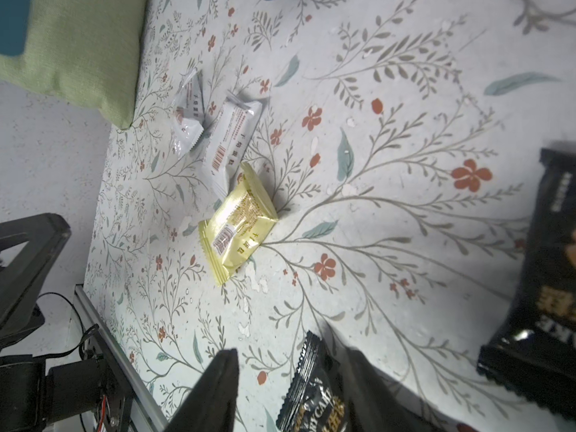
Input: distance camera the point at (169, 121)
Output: ~0.366 metres.
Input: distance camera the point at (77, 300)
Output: ~0.592 metres.
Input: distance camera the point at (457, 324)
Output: ~0.118 metres.
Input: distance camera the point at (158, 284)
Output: ~0.327 metres.
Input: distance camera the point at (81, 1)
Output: ~0.398 metres.
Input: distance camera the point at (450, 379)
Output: ~0.118 metres.
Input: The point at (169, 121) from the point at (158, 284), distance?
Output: ~0.202 metres.
